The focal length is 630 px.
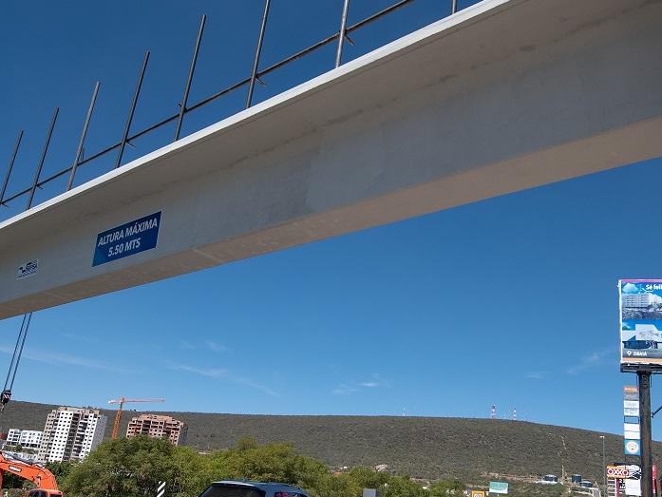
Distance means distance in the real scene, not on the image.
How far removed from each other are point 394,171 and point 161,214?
18.3 ft

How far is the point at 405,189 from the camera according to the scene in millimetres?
8589

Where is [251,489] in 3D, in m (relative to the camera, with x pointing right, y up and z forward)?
(-1.45, -4.53, 11.78)

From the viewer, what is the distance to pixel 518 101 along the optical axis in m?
7.73

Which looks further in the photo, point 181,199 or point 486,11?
point 181,199

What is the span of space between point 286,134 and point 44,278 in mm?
7664

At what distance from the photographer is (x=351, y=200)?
9181mm

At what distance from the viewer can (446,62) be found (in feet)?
27.4

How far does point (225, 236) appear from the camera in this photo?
36.1ft

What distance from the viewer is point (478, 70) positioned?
8303 mm

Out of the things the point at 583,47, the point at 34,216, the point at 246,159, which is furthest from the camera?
the point at 34,216

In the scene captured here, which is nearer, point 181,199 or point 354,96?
point 354,96

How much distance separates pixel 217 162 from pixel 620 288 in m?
37.3

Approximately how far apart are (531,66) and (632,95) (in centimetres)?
148

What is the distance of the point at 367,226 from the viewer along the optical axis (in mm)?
9981

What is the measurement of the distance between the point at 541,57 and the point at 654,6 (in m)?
1.34

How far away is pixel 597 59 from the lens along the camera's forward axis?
23.4 feet

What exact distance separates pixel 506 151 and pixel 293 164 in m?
3.88

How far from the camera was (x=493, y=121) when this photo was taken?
790cm

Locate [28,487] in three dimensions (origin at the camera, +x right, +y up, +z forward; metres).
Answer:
(-15.97, -12.79, 34.43)

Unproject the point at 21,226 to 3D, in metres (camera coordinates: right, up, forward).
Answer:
(-7.04, 0.46, 15.18)

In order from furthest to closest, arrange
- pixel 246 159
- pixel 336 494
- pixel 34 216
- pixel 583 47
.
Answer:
pixel 336 494 → pixel 34 216 → pixel 246 159 → pixel 583 47

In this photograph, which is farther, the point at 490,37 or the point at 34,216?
the point at 34,216
